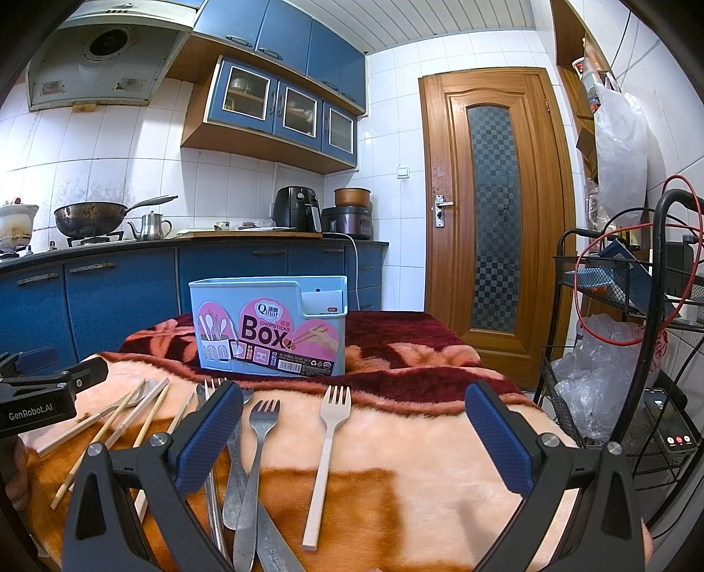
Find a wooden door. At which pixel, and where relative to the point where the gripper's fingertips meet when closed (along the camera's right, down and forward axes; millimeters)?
[493,210], offset (736, -533, 1089)

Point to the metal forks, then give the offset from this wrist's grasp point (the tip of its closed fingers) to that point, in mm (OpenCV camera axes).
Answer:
(258, 456), offset (-66, 67, 27)

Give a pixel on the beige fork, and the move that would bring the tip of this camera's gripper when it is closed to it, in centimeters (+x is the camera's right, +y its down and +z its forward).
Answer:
[328, 449], offset (-1.8, 6.3, 3.9)

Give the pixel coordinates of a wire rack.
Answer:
(643,374)

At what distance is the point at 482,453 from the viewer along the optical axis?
0.509ft

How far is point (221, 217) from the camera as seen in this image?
1.264 metres

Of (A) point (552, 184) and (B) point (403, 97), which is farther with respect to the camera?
(B) point (403, 97)

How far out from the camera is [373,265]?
63.38 inches

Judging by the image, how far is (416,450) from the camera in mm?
169

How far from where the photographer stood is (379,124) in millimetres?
1526

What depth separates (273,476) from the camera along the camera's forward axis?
141 millimetres

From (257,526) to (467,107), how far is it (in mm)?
1768

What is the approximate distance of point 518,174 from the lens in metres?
1.106

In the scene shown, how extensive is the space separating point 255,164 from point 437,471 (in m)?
1.668

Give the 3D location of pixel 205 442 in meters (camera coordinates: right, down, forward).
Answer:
(-0.048, 0.045, 0.071)

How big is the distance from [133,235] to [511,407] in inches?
53.08

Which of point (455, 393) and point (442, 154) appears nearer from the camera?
point (455, 393)

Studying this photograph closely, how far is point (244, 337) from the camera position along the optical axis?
0.928ft

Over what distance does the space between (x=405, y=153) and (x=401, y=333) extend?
1450 mm

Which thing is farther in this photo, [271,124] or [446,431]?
[271,124]

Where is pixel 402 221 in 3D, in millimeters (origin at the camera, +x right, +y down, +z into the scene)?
(303, -515, 1584)
